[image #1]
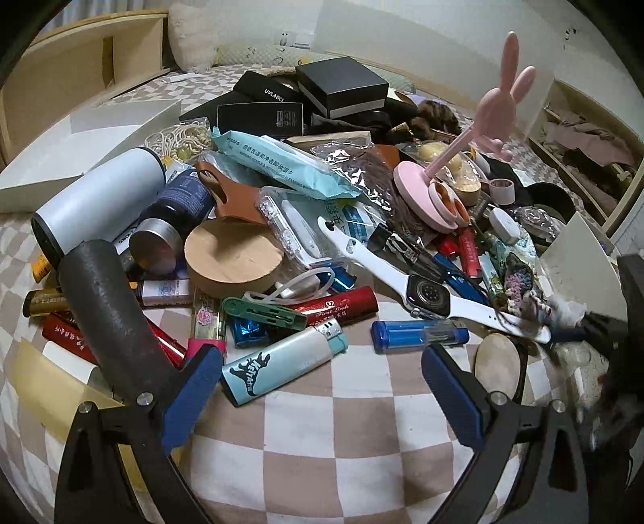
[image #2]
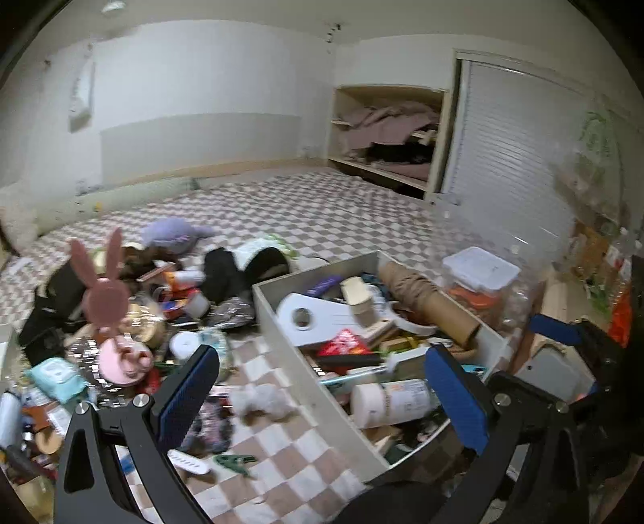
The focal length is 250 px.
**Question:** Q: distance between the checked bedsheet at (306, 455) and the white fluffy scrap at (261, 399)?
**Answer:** About 9.2 cm.

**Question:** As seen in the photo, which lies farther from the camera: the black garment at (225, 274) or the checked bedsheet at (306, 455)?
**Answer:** The black garment.

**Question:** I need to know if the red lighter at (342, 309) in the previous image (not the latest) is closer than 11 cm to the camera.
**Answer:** No.

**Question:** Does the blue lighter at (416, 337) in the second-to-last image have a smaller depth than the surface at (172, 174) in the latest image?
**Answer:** Yes.

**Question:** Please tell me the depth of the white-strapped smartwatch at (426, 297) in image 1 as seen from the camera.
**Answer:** About 18.5 cm.

